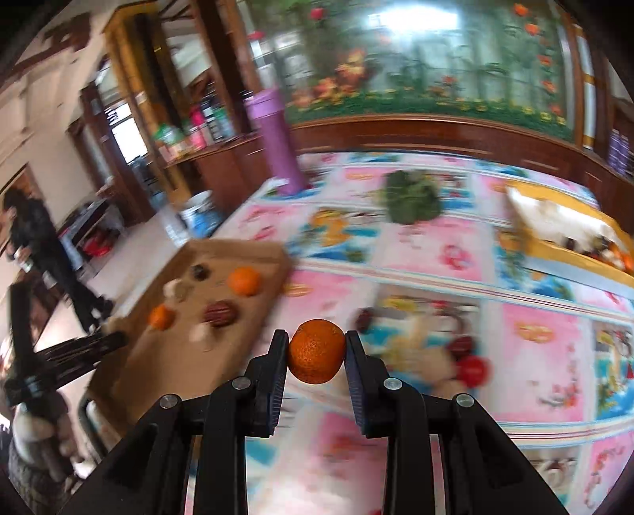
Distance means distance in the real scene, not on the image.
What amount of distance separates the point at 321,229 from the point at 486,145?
3.534 feet

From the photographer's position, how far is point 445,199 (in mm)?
352

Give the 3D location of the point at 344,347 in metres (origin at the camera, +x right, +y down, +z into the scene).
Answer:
(0.015, 0.036, 0.115)

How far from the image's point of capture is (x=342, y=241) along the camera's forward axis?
335mm

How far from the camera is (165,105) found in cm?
138.8

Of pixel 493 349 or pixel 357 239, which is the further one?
pixel 357 239

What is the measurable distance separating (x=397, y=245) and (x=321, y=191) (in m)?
0.219

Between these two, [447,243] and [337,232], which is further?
[337,232]

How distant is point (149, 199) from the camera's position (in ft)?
9.994

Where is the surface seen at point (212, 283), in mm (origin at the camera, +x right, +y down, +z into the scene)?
(-146, 15, 331)

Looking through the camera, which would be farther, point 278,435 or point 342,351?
point 278,435

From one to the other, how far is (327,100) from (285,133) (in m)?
0.944

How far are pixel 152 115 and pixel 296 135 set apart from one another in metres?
1.296

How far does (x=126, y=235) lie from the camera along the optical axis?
9.499 feet

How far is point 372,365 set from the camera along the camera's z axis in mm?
91

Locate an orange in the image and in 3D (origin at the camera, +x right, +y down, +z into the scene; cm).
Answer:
[316,352], at (0.1, 3.6, 10.8)

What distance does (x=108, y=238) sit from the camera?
9.454 ft

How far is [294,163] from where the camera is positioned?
0.439 meters
